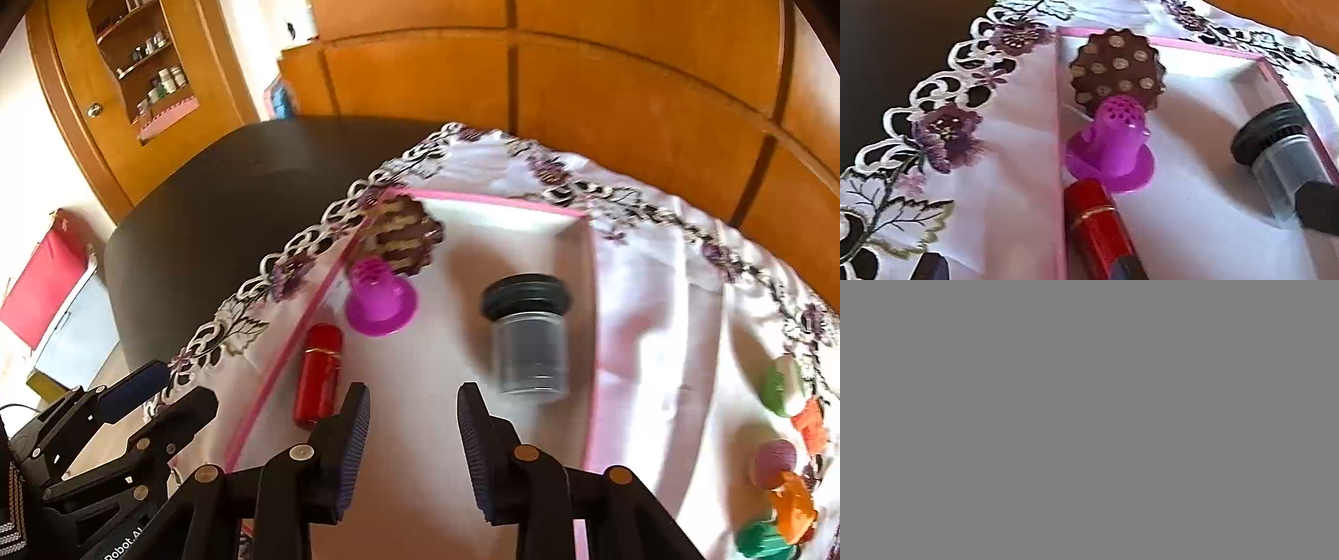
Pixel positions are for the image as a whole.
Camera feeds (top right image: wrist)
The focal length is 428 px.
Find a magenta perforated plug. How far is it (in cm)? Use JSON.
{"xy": [1107, 145], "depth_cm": 24.0}
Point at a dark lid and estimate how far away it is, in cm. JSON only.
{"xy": [1264, 130], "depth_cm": 22.9}
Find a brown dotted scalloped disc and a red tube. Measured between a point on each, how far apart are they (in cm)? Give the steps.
Brown dotted scalloped disc: at (1115, 77), depth ≈ 26.2 cm
Red tube: at (1102, 237), depth ≈ 19.5 cm
Gap across the image ≈ 9.0 cm
Depth gap = 26.2 − 19.5 = 6.7 cm
Total distance = √(gap across the image² + depth gap²) = √(9.0² + 6.7²) = 11.2 cm
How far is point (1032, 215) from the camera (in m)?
0.23
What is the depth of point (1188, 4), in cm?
46.8
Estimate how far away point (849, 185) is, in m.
0.24
